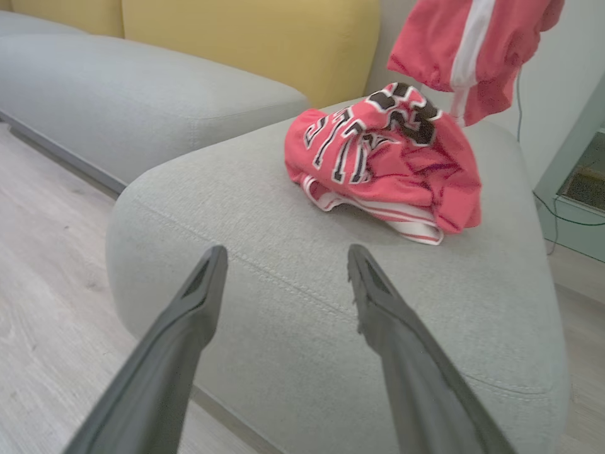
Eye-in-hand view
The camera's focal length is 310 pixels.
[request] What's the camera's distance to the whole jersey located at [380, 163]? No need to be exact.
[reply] 30 centimetres
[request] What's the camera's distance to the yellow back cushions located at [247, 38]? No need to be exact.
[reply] 110 centimetres
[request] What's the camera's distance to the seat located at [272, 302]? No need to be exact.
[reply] 30 centimetres
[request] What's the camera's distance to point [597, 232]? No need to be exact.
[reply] 110 centimetres
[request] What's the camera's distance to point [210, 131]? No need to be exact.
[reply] 67 centimetres
